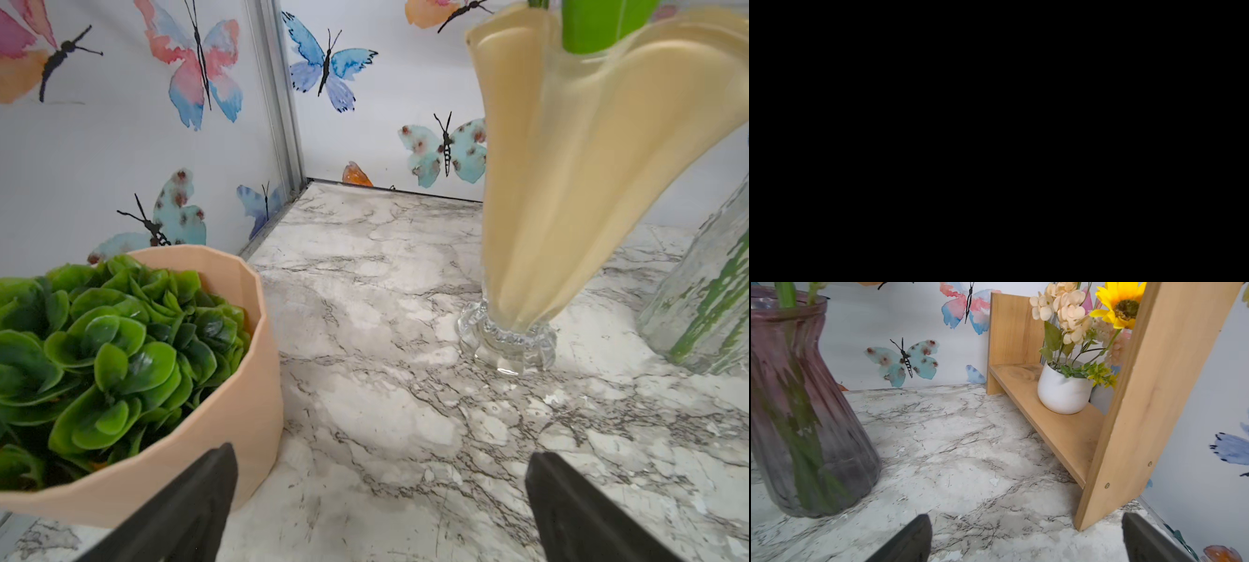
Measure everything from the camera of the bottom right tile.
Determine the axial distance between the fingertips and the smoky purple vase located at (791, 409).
9.0 cm.

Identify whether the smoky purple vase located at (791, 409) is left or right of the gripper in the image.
It's left for the smoky purple vase located at (791, 409).

